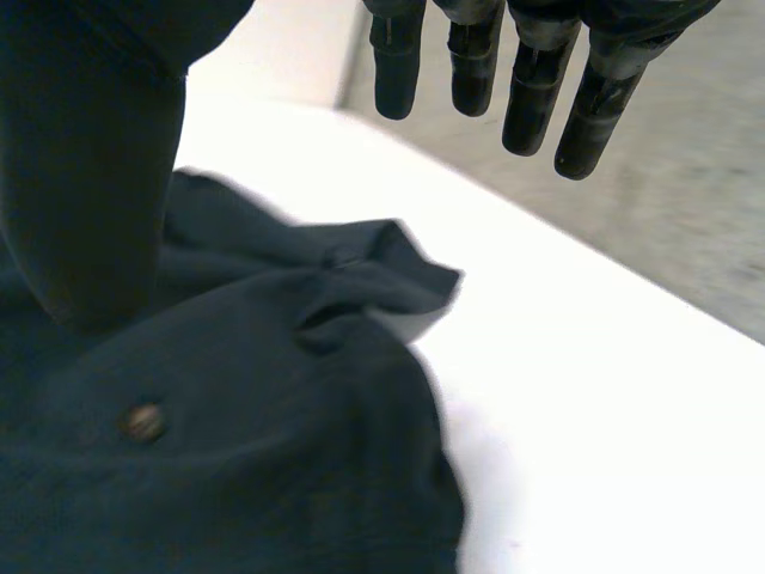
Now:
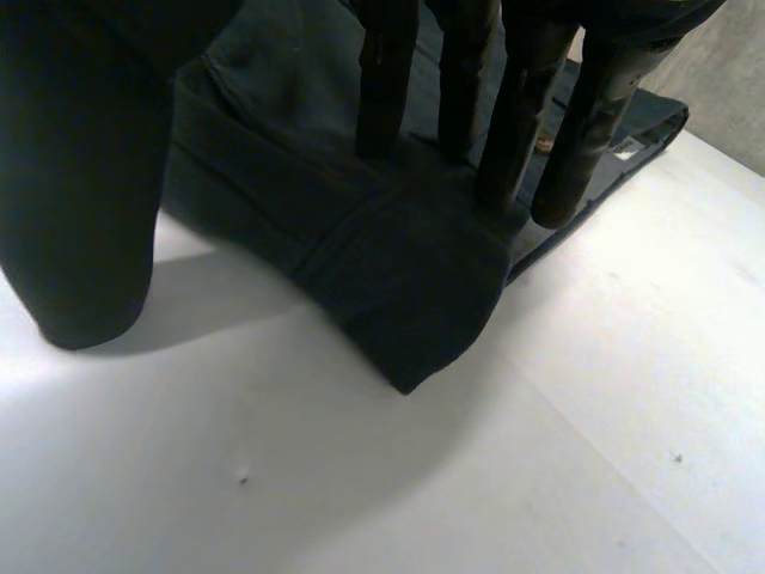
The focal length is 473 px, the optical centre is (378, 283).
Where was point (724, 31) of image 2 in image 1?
[622, 187]
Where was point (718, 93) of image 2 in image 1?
[628, 231]
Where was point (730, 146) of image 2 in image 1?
[644, 270]
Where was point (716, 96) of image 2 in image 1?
[626, 233]
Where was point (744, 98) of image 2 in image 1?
[646, 235]
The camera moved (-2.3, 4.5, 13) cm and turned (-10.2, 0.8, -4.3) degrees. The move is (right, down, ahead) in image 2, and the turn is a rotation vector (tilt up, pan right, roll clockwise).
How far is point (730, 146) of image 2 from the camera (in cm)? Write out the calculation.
In image 1: (644, 270)
Lens distortion: small
With the camera's turn undone = (644, 270) rotated by (10.2, -0.8, 4.3) degrees = (643, 205)
Disparity in x = 643 − 730 = -87 px
Pixels from centre = 643 − 378 = 265 px
Depth = (focal length × move right − pixels from centre × move ahead) / disparity = (473 × (-2.3) − 265 × 13) / (-87) = (-1087.9 − 3445) / (-87) = -4532.9 / (-87) = 52.1 cm
